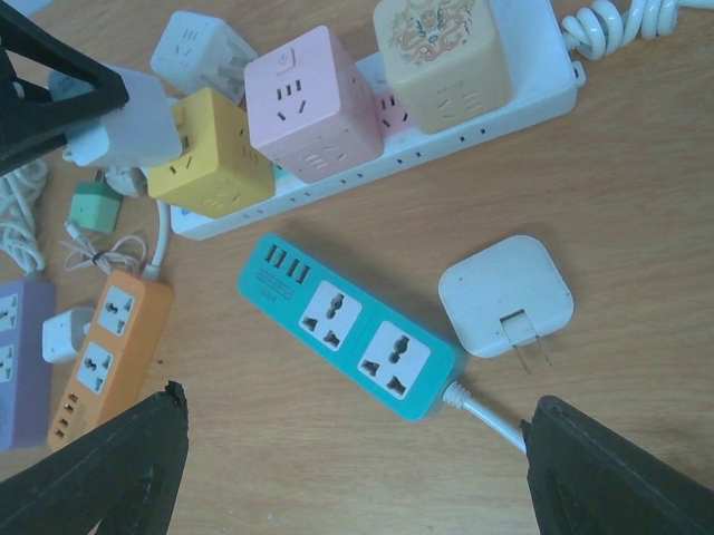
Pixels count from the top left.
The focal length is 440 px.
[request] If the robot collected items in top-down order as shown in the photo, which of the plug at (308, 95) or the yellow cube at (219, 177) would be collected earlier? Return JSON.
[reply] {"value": "the plug"}
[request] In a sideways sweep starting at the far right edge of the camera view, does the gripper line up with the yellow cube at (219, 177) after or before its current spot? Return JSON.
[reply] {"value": "after"}
